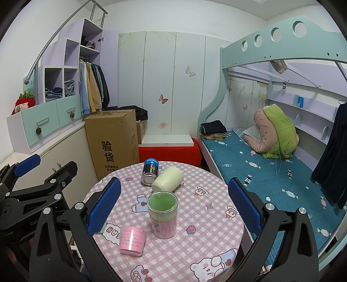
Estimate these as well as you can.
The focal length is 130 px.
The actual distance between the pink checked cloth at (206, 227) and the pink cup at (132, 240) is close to 8.2 in.
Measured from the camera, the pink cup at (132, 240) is 9.1 in away.
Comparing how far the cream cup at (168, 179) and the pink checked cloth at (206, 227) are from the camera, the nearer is the pink checked cloth.
